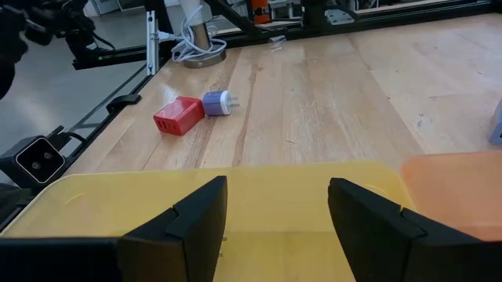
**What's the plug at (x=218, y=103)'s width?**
I'd estimate 3.5 cm.

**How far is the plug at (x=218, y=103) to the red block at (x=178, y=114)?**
About 5.6 cm.

